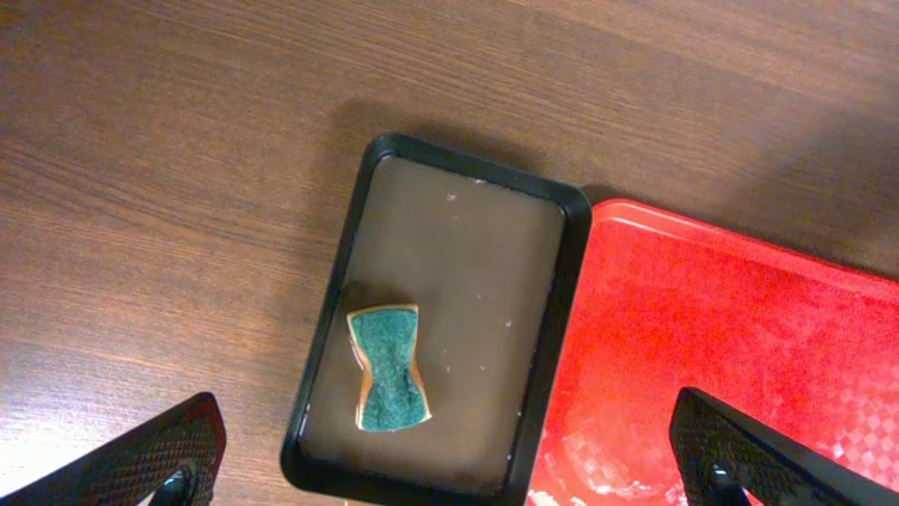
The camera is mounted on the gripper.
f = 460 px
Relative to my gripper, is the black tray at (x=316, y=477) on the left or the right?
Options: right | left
left
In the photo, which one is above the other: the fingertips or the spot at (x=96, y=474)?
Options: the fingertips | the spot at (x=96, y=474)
the fingertips
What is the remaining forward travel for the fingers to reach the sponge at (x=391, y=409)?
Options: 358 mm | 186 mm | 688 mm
186 mm
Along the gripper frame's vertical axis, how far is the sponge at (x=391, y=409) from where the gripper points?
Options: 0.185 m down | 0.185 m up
0.185 m down
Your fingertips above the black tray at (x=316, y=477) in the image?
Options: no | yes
yes
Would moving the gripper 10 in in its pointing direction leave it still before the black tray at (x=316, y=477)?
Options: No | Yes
No
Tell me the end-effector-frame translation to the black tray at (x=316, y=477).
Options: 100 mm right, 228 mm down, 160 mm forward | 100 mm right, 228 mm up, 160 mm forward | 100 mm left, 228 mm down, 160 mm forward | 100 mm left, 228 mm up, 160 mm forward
100 mm left, 228 mm down, 160 mm forward
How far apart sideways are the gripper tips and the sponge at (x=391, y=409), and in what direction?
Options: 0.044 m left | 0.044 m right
0.044 m left
